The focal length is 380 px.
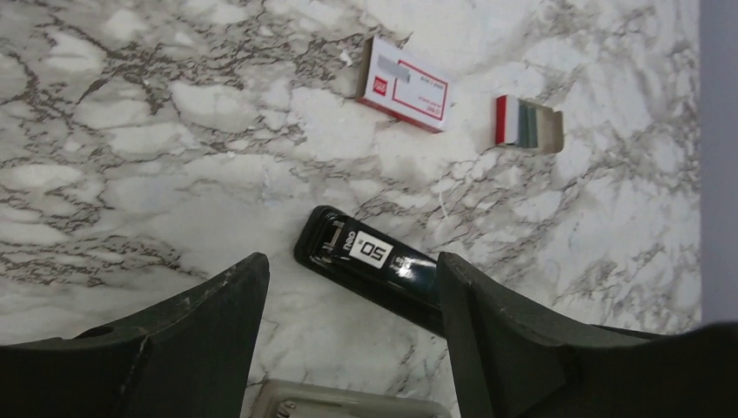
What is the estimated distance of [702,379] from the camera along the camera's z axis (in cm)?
3.7

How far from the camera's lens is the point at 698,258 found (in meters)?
0.59

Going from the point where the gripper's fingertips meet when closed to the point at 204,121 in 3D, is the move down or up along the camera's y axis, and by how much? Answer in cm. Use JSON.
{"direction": "up", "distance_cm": 6.3}

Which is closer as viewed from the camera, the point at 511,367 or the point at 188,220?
the point at 511,367

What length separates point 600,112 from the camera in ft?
1.32

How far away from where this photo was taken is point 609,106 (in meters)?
0.41

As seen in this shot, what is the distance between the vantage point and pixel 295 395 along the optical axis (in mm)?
202

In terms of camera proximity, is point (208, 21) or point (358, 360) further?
point (358, 360)

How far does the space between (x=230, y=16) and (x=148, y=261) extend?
0.12m

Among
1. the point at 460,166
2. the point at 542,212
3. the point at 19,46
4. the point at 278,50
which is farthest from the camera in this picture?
the point at 542,212

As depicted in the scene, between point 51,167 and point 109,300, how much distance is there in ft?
0.20

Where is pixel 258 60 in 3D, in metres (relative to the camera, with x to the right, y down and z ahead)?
(-0.060, -0.080, 0.196)

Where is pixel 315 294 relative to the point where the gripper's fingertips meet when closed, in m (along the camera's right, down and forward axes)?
(-0.026, 0.028, 0.068)

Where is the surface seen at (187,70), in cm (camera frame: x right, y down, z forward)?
(-8.8, -6.7, 17.7)

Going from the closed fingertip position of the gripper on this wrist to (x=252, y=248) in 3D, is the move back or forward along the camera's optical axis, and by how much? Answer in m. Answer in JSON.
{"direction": "forward", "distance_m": 0.047}

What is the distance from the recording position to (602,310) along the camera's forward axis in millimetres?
416

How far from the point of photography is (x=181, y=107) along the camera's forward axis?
176mm

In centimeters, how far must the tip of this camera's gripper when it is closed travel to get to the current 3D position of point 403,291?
7.6

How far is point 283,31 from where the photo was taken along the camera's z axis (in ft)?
0.67

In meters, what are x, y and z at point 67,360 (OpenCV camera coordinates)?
(-0.039, 0.019, 0.047)

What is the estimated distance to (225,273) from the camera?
0.12 metres

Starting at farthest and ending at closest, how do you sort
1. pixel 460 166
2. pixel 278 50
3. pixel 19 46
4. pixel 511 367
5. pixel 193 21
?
pixel 460 166 → pixel 278 50 → pixel 193 21 → pixel 19 46 → pixel 511 367

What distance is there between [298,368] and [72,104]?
0.17 meters

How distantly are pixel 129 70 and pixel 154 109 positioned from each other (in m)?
0.02

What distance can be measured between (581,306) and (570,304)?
2.4 cm

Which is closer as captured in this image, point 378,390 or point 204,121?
point 204,121

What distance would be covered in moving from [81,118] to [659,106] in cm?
61.4
